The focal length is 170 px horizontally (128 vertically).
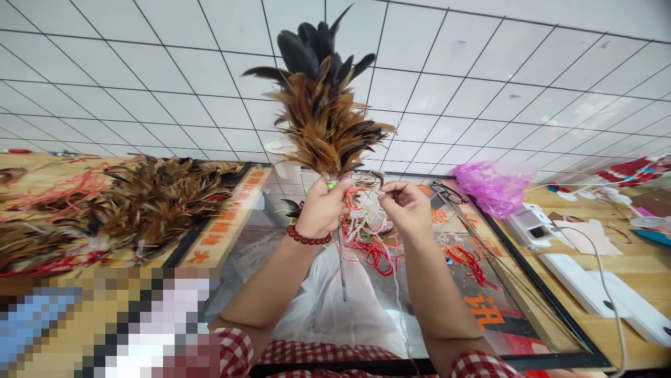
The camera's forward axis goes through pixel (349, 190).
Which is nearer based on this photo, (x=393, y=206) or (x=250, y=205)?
(x=393, y=206)

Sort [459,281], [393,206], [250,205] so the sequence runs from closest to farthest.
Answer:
[393,206] → [459,281] → [250,205]

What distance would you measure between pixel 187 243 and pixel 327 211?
383 mm

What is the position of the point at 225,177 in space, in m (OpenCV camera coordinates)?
(-0.380, -0.053, 0.509)

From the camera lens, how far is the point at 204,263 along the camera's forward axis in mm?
346

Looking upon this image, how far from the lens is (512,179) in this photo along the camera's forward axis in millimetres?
501

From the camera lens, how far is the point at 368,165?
1.976 feet

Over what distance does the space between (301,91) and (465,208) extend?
24.17 inches

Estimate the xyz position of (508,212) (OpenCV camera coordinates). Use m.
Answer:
(0.489, 0.088, 0.510)

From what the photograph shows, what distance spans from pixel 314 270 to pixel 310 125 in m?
0.533

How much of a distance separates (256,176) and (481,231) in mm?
731

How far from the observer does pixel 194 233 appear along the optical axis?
38.0cm

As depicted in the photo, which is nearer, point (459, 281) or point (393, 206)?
point (393, 206)

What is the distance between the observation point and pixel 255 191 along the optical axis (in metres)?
0.501

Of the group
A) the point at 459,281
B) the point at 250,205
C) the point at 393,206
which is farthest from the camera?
the point at 250,205

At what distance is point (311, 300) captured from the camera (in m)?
0.469

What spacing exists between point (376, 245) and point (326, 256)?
20.2cm

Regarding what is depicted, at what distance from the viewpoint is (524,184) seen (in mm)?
497

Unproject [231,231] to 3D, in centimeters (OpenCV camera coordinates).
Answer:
(-28.8, 13.3, 40.2)

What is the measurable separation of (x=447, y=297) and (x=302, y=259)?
8.69 inches

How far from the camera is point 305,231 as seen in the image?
8.32 inches

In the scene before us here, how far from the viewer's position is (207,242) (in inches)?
14.88
